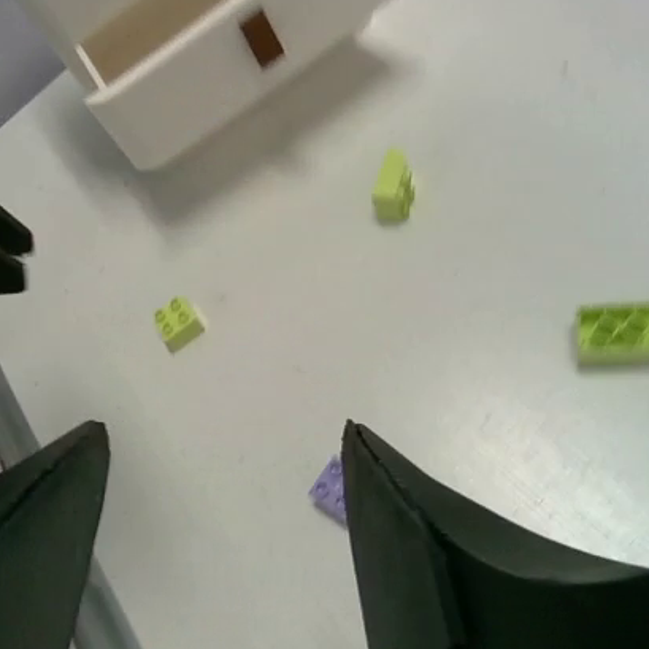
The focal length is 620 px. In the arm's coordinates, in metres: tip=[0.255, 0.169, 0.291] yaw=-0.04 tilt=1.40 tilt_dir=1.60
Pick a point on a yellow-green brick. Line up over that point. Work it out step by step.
Yellow-green brick: pixel (178, 322)
Spot straight below the gripper: (404, 600)
Gap right in the picture ~ -0.155 m
Gap up in the picture ~ 0.218 m
Picture right, in the arm's axes = (cos(yaw), sin(yaw)) = (cos(-0.04), sin(-0.04)) = (0.999, -0.040)
Picture up, in the arm's axes = (-sin(yaw), cos(yaw)) = (0.040, 0.999)
Move = gap right * picture right + gap up * picture up = -0.155 * (0.999, -0.040) + 0.218 * (0.040, 0.999) = (-0.146, 0.224) m
New position = tip + move = (0.255, 0.169) + (-0.146, 0.224) = (0.109, 0.393) m
Length of the move = sqrt((-0.146)**2 + 0.224**2) = 0.267 m
Lined up to begin with (within 0.02 m)? 0.267 >= 0.02, so no
